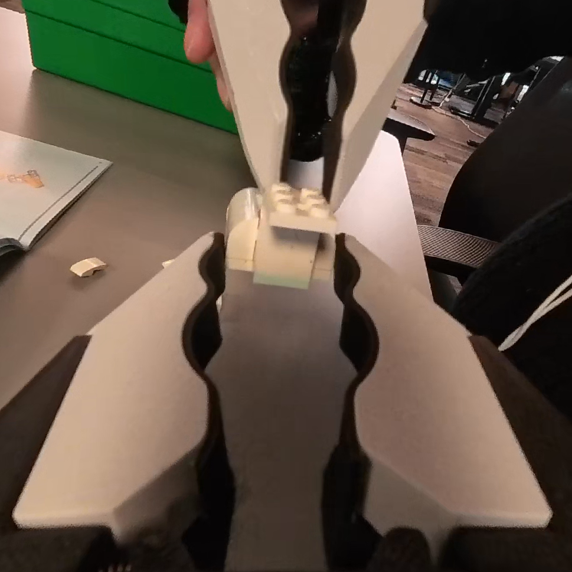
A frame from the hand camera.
Could you estimate how far the spot at <461, 216> is from the camera? Answer in a sentence.
It's roughly 1005 mm from the lens.
In this picture, how far from the camera is the spot at <238, 477>? Tell me briefly.
181 mm, roughly.
Between the spot at <216, 406> and the spot at <461, 216>, what's the distance? Answer in a sentence.
I'd say 1014 mm.
